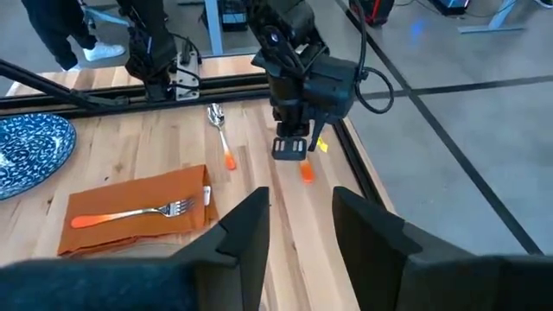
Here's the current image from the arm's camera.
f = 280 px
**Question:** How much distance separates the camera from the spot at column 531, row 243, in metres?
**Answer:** 1.37

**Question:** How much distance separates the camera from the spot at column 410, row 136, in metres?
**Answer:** 1.84

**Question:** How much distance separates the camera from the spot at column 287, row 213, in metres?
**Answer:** 0.48

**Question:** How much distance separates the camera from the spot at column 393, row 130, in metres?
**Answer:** 1.87

